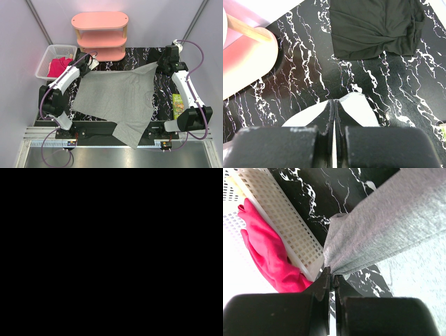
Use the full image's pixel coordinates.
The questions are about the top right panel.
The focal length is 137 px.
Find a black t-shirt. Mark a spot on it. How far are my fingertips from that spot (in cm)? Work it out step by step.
Where the fingertips would meet: pixel (334, 103), depth ≈ 14.9 cm
Black t-shirt: pixel (376, 28), depth ≈ 33.1 cm
Ahead = object depth − fingertip depth = 33.1 − 14.9 = 18.2 cm
Right of the fingertips ≈ 10.2 cm
Down from the fingertips ≈ -15.9 cm
Total distance = √(ahead² + right² + down²) = √(18.2² + 10.2² + (-15.9)²) = 26.2 cm
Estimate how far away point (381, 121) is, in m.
0.361
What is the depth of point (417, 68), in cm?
34.2
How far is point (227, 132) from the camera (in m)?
0.538
